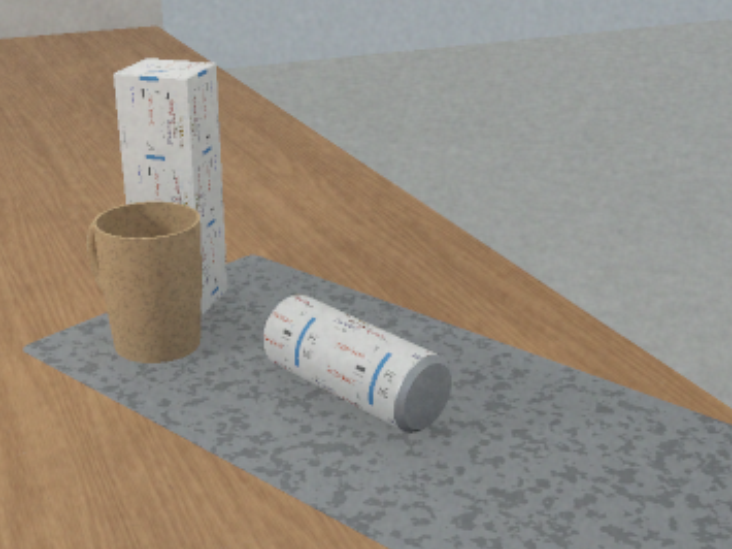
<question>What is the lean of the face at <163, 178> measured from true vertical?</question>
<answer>0 degrees.</answer>
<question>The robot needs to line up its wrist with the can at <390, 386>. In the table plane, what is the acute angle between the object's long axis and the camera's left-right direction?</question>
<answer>45 degrees.</answer>
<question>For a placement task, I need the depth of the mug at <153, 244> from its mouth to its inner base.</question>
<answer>0.093 m.</answer>
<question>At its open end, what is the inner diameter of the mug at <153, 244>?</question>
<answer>0.071 m.</answer>
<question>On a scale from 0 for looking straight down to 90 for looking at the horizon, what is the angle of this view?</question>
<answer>67 degrees.</answer>
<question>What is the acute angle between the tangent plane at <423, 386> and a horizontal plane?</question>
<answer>89 degrees.</answer>
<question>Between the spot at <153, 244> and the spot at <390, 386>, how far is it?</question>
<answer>0.193 m.</answer>
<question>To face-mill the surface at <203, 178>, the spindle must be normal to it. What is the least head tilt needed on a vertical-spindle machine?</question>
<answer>90 degrees.</answer>
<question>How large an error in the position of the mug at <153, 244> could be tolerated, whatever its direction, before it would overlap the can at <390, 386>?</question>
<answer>0.059 m.</answer>
